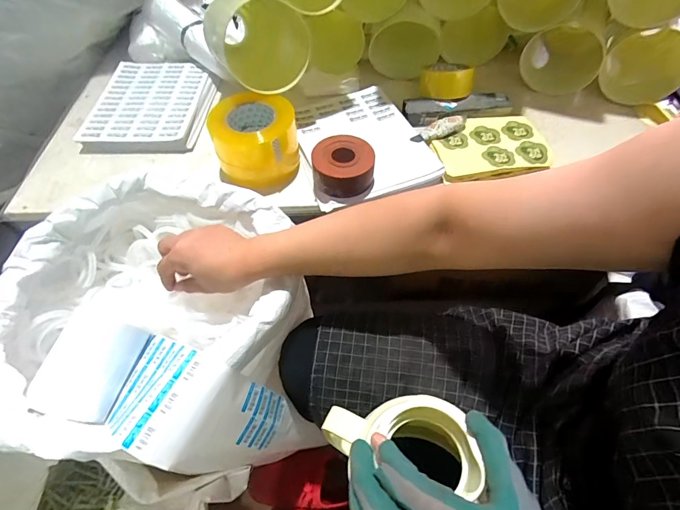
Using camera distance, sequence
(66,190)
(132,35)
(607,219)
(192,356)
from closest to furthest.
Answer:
1. (607,219)
2. (192,356)
3. (66,190)
4. (132,35)

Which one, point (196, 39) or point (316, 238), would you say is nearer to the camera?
point (316, 238)

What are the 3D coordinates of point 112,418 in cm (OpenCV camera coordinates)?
(-25.5, 18.3, 41.1)

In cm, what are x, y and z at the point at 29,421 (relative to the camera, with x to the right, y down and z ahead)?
(-31.9, 17.1, 37.8)

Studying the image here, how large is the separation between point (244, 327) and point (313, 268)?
10.3 cm

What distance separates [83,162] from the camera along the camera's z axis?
26.65 inches

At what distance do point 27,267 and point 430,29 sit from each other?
74.7 cm

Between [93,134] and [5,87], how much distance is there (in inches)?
11.70

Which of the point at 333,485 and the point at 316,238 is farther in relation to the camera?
the point at 333,485

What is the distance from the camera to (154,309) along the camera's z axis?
488 millimetres

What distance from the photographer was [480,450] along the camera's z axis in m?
0.272

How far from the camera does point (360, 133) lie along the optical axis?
699mm

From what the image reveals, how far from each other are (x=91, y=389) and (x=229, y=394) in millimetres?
162

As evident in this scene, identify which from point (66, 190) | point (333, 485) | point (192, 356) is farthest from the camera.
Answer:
point (333, 485)

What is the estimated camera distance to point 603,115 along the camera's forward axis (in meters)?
0.704

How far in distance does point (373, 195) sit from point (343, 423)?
0.351 metres

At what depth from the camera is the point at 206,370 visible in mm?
391

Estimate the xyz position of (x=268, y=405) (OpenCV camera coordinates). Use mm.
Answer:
(-94, 199, 484)

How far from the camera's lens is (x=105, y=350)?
450mm

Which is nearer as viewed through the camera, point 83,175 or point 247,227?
point 247,227

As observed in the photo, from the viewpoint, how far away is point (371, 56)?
795mm

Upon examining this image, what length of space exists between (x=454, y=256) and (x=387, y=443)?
7.34 inches

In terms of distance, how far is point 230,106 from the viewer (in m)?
0.601
